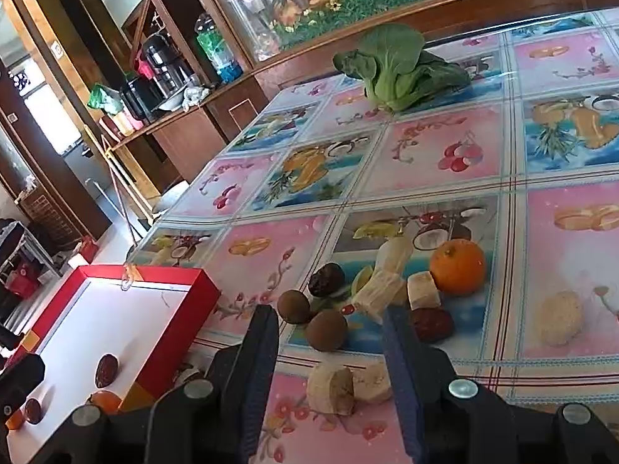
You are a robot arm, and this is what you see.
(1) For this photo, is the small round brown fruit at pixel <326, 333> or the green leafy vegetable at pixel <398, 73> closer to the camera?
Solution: the small round brown fruit
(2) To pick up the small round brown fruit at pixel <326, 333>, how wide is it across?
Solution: 25 mm
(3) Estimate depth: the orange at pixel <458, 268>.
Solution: 193 mm
